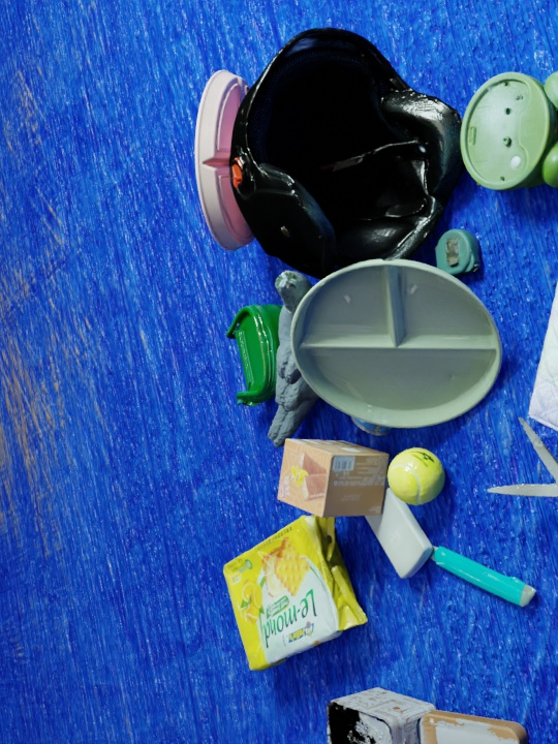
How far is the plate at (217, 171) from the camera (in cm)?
123.0
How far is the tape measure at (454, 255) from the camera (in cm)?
106.2
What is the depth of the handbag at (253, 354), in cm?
130.8
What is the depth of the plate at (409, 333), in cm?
103.0
